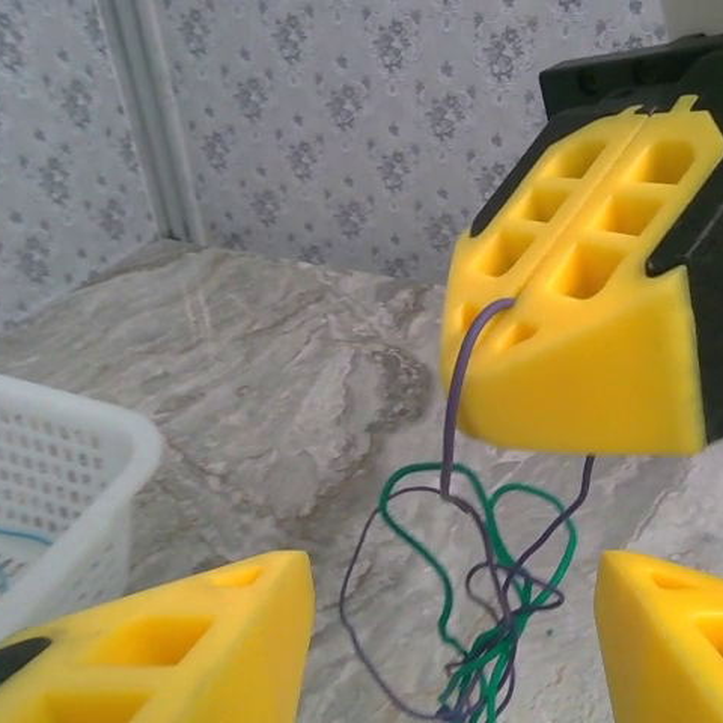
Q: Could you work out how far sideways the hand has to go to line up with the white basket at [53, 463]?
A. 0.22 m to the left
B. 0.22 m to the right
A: A.
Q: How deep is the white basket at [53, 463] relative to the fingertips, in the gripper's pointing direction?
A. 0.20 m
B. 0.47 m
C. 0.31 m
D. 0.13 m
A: A.
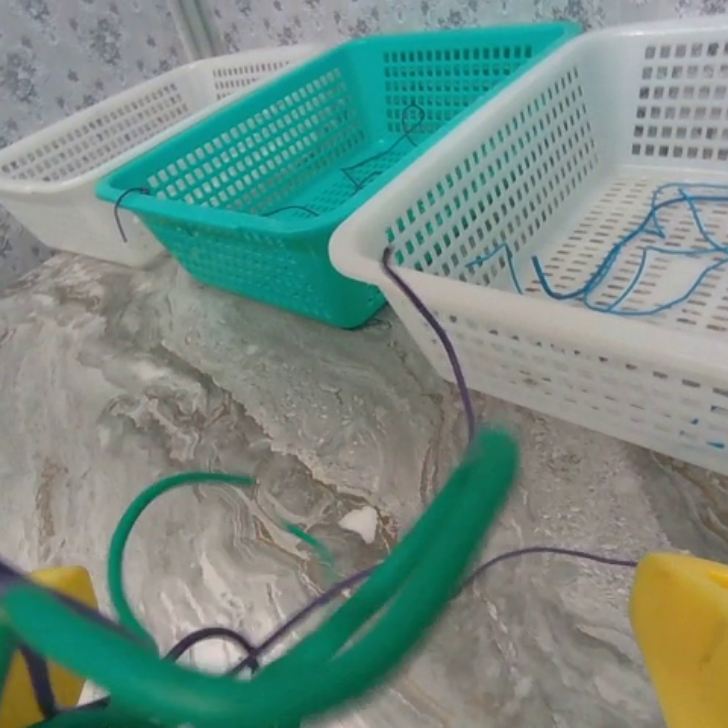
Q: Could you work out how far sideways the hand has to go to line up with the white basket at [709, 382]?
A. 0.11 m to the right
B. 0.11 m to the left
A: A.
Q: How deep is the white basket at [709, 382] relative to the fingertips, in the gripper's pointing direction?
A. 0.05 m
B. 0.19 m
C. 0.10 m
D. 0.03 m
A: C.
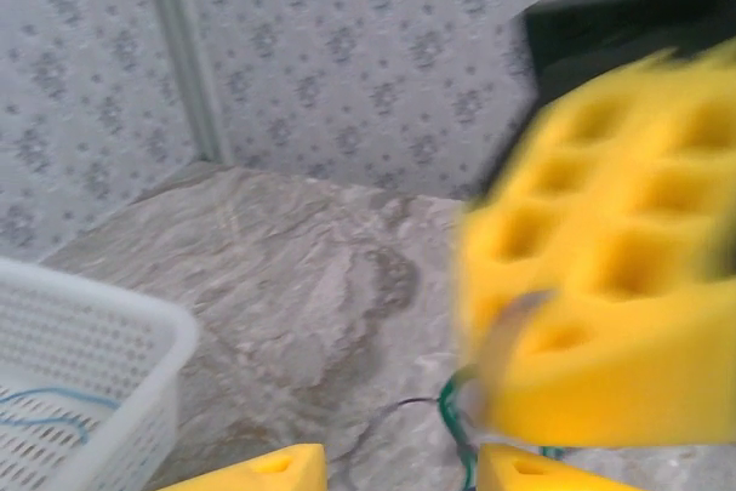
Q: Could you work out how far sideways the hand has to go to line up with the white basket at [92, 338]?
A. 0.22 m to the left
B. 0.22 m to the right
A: A.
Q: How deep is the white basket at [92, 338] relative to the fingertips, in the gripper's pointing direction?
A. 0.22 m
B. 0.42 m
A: A.
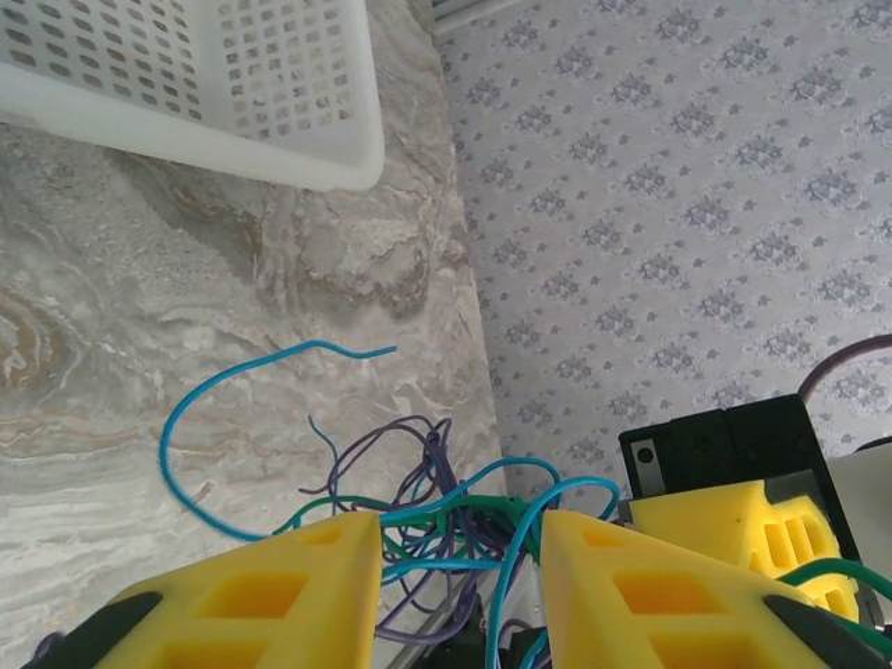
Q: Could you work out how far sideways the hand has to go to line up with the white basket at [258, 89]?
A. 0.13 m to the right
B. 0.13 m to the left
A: B.
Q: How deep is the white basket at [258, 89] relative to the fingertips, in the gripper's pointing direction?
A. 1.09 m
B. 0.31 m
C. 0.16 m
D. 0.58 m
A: B.
